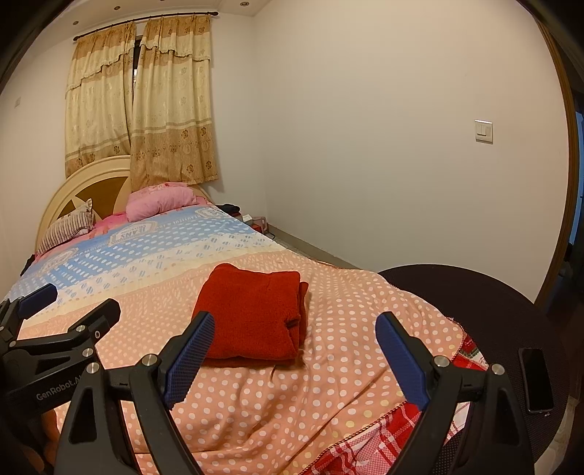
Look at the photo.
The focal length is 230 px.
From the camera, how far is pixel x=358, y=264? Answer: 1.54 meters
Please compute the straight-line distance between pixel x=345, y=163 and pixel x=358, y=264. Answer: 0.70 meters
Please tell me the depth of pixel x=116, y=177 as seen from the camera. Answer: 1.40 meters
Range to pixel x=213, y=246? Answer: 0.77 meters
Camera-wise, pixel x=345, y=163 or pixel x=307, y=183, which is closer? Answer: pixel x=345, y=163
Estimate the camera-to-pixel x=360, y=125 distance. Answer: 1.15 meters
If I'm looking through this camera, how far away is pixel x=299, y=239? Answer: 2.06 meters
